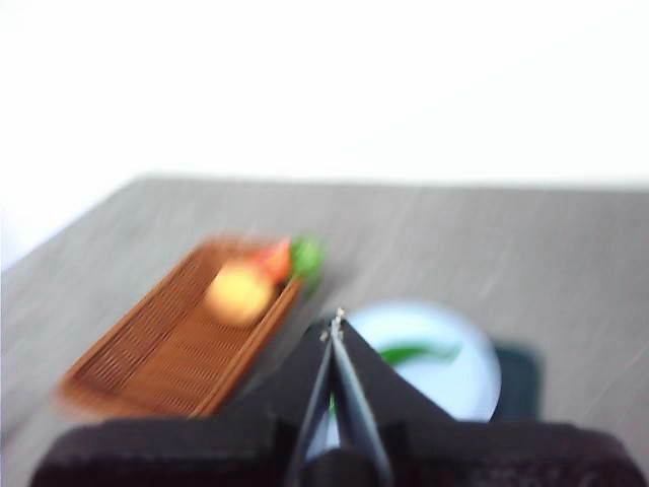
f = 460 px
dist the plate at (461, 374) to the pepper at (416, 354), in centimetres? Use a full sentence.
From the plate at (461, 374) to the pepper at (416, 354) it is 5 centimetres.

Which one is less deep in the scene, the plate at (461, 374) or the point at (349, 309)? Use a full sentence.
Of the plate at (461, 374) and the point at (349, 309), the lower depth value goes to the plate at (461, 374).

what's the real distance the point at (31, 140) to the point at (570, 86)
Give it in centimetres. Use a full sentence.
Taking depth into account, the point at (31, 140) and the point at (570, 86) are 107 centimetres apart.

